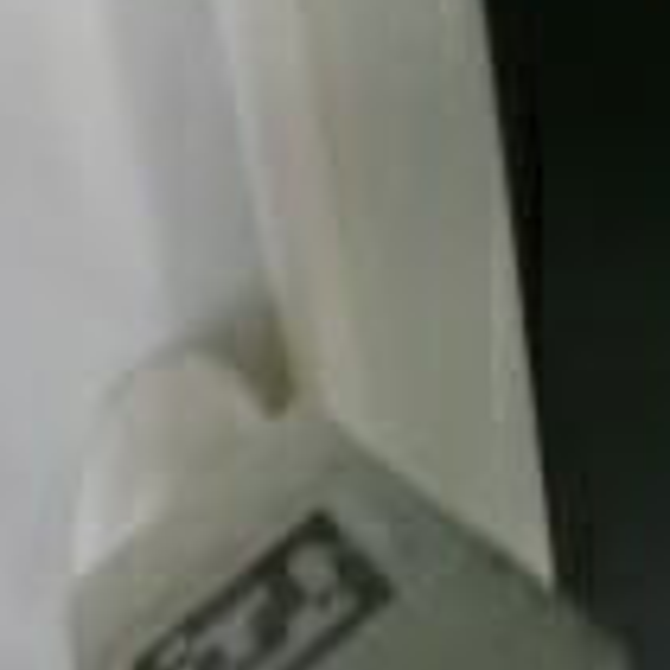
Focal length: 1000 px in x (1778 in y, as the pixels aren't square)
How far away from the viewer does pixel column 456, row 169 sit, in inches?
5.0 inches
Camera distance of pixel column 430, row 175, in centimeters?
12.6 centimeters
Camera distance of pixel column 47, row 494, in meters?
0.142 meters
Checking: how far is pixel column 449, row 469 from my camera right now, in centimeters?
13.2 centimeters
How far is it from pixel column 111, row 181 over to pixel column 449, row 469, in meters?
0.051 meters
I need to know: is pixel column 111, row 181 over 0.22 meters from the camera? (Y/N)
N
